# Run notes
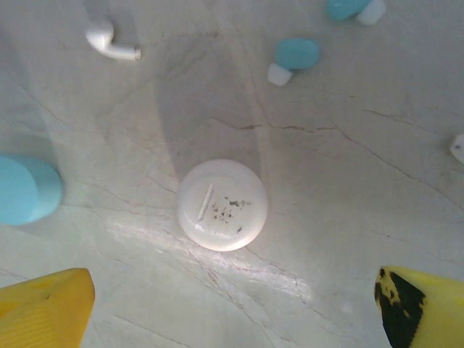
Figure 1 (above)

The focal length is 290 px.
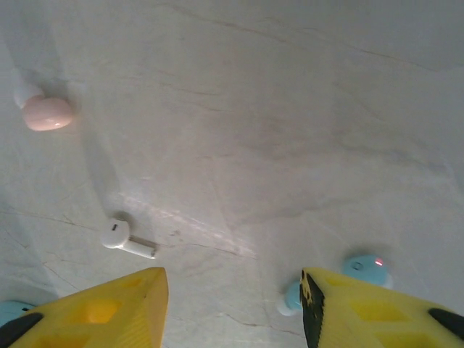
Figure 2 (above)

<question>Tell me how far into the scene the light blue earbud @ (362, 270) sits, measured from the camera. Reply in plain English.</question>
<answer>Relative to the camera, the light blue earbud @ (362, 270) sits at a depth of 0.143 m.</answer>
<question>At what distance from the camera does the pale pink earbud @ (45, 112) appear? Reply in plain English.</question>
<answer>The pale pink earbud @ (45, 112) has a depth from the camera of 0.131 m.</answer>
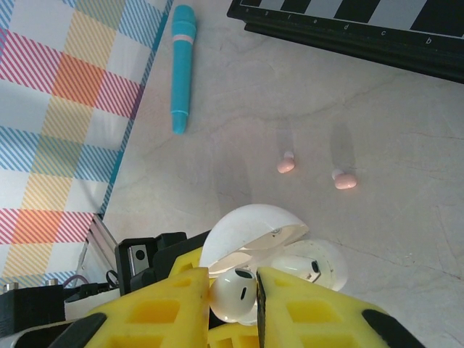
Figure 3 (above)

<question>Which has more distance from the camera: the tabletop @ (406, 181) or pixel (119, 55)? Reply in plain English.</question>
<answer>Out of pixel (119, 55) and the tabletop @ (406, 181), the one further from the camera is pixel (119, 55).</answer>
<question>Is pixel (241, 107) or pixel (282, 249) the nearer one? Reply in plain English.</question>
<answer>Looking at pixel (241, 107) and pixel (282, 249), the camera sits closer to pixel (282, 249).</answer>
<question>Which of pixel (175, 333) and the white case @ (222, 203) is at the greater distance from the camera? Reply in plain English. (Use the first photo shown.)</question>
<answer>Of pixel (175, 333) and the white case @ (222, 203), the one farther from the camera is pixel (175, 333).</answer>
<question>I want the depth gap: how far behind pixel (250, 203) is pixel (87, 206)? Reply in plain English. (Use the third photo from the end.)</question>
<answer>Pixel (87, 206) sits deeper in the scene than pixel (250, 203), by 0.040 m.</answer>
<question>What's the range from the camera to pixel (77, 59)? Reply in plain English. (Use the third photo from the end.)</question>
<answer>Pixel (77, 59) lies at roughly 0.174 m from the camera.</answer>
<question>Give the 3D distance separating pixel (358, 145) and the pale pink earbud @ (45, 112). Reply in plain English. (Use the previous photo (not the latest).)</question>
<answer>The straight-line distance between pixel (358, 145) and the pale pink earbud @ (45, 112) is 0.147 m.</answer>
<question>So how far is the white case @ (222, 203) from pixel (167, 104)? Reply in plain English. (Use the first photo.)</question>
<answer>A straight line from the white case @ (222, 203) to pixel (167, 104) would be 0.068 m long.</answer>
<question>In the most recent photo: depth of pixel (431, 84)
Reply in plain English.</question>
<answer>Relative to the camera, pixel (431, 84) sits at a depth of 0.258 m.</answer>
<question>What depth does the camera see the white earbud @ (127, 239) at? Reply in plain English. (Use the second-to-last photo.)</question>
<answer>The white earbud @ (127, 239) appears at a camera distance of 0.158 m.</answer>
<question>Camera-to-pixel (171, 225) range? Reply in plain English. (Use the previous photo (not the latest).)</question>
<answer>From where the picture was taken, pixel (171, 225) is about 0.159 m away.</answer>
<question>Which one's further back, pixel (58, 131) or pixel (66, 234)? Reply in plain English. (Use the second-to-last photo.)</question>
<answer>Depth comparison of pixel (58, 131) and pixel (66, 234): the farther is pixel (66, 234).</answer>
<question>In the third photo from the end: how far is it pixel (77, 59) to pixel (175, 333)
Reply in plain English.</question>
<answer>The distance of pixel (77, 59) from pixel (175, 333) is about 0.183 m.</answer>
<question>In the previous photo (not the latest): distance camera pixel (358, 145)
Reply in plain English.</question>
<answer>Looking through the camera, pixel (358, 145) is about 0.133 m away.</answer>
